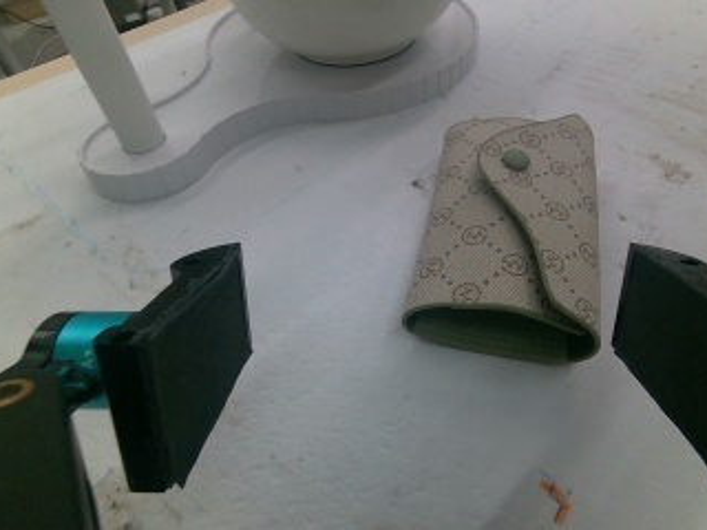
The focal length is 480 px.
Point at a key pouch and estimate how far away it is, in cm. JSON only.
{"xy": [513, 250], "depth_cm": 15.5}
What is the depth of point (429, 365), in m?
0.16
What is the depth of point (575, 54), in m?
0.30
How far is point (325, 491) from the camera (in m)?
0.14
